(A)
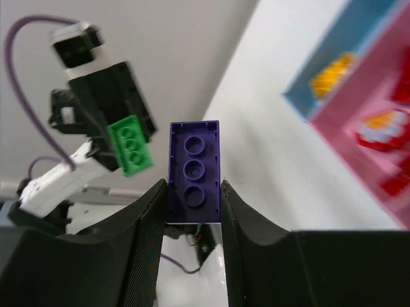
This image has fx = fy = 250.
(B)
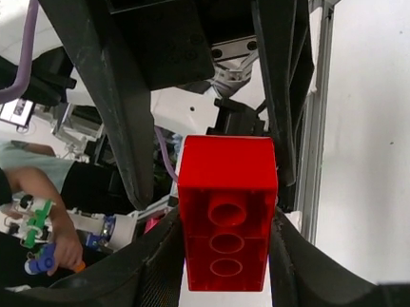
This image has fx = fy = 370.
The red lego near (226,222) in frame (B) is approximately 1.2 inches in width.
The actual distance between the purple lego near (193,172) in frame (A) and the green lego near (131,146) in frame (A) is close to 5.4 inches.
